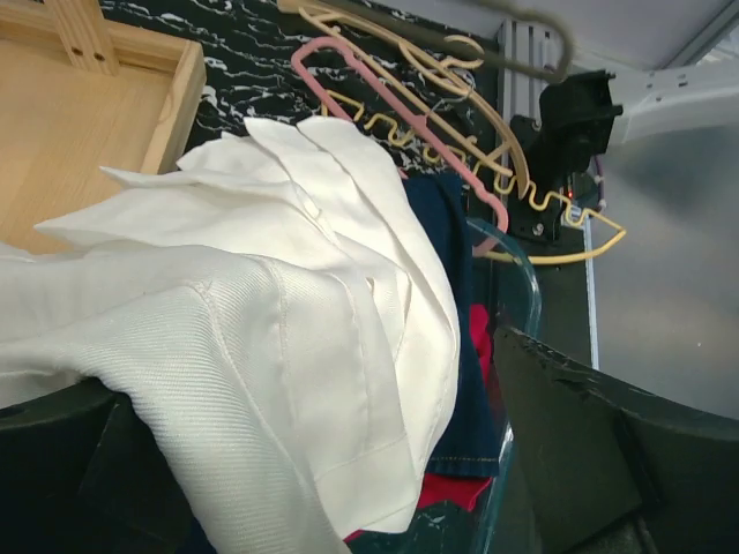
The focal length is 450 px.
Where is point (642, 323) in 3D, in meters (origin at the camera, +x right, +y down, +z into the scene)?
(0.337, 0.053, 0.555)

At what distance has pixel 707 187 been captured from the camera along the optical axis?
68.1cm

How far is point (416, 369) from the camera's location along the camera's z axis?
0.263m

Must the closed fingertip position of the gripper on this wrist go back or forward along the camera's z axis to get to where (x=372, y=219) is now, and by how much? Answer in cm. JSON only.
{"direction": "forward", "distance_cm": 15.0}

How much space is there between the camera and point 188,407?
9.3cm

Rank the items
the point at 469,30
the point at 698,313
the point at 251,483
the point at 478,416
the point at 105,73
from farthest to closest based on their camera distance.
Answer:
1. the point at 469,30
2. the point at 698,313
3. the point at 105,73
4. the point at 478,416
5. the point at 251,483

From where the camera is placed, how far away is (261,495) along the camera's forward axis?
0.100 metres

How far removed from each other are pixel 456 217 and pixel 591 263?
28.7 cm

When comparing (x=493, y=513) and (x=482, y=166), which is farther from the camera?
(x=482, y=166)

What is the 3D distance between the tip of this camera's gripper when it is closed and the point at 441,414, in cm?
14.4

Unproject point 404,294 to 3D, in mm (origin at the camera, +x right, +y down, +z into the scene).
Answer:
(19, 8, 262)

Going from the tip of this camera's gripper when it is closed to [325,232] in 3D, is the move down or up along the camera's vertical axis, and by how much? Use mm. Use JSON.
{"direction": "up", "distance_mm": 48}

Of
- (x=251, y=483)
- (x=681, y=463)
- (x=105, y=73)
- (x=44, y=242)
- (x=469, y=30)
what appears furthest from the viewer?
(x=469, y=30)

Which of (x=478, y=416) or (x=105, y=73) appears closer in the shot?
(x=478, y=416)

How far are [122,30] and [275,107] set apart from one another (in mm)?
179

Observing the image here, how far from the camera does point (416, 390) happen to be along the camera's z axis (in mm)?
261

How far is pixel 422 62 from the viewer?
0.643 metres

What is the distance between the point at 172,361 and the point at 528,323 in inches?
14.58

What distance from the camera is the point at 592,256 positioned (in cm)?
57.8

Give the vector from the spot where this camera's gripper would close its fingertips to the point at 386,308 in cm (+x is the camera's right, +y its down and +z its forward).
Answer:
(1.0, -0.4, 9.5)

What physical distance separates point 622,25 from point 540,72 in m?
0.169

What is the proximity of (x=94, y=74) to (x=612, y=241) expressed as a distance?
639mm

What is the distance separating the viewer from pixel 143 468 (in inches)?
3.57

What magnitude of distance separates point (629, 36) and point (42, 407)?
36.02 inches

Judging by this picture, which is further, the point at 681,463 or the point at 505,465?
the point at 505,465

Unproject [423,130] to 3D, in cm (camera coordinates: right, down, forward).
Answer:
(6.5, -18.9, 56.6)

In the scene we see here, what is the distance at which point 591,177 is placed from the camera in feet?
2.031
